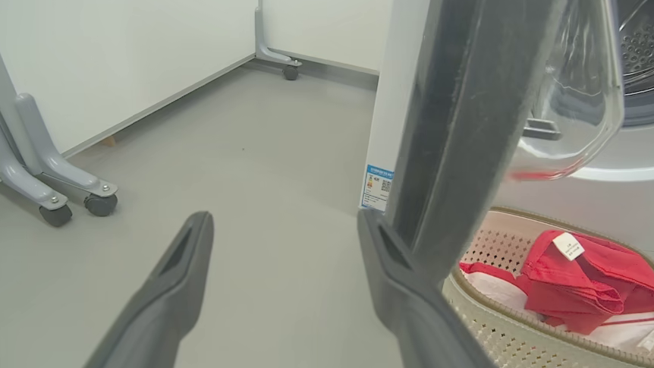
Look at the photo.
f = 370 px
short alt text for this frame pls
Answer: Gripper beside an open front-loading laundry machine
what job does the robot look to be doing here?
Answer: It seems to be doing laundry, moving clothes between a basket and a washer or dryer.
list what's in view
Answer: Two gripper fingers, a grey floor, white panels on caster wheels, a white machine with an open round door, and a beige basket holding red and white fabric.
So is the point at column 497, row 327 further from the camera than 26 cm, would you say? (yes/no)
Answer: Yes
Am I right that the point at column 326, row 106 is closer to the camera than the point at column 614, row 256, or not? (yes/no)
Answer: No
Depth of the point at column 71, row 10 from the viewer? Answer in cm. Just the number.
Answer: 71.4
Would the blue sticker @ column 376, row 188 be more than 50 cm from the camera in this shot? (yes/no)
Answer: Yes
